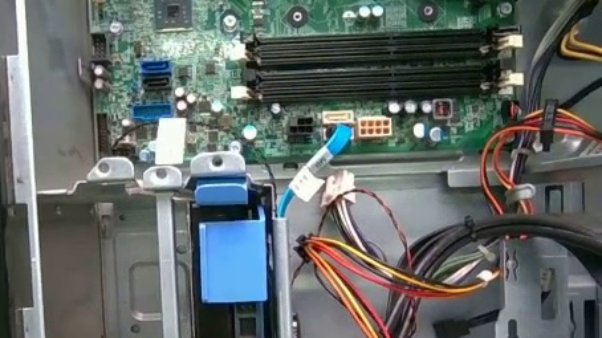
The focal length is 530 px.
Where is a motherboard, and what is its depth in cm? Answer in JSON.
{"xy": [265, 25], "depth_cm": 30.2}
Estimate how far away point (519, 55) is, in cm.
30.5
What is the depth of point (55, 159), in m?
0.25
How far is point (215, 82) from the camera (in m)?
0.30
